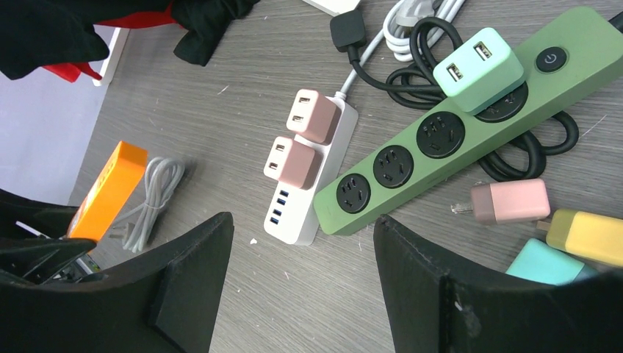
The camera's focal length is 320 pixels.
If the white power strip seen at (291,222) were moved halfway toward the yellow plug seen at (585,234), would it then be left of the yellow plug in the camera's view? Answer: yes
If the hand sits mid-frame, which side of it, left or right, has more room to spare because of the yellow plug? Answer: left
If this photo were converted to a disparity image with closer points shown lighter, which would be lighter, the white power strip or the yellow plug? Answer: the yellow plug
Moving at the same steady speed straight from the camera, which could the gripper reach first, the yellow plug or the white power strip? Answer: the yellow plug
